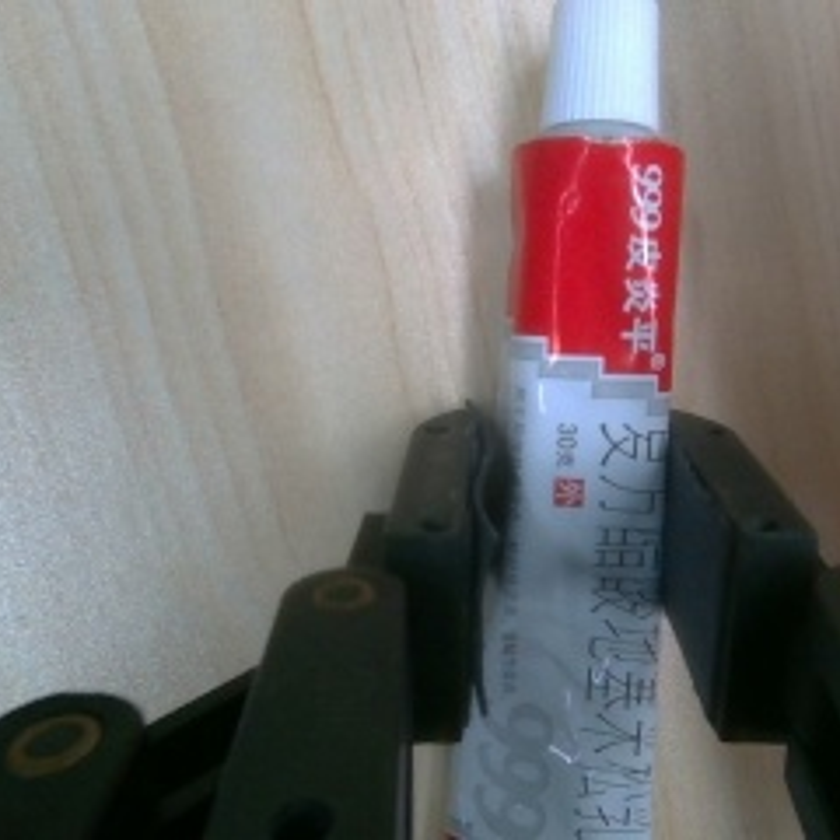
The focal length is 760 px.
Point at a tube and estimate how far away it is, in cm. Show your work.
Location: (554, 754)
Endpoints: (508, 417), (665, 427)
Size in the image = √((665 - 508)² + (427 - 417)²) = 157 px
Real size ≈ 1.8 cm
Distance from the camera = focal length · real size / size in the image = 760 · 1.8 / 157 = 8.7 cm
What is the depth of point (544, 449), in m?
0.085
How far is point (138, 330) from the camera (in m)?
0.104
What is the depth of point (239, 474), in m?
0.108
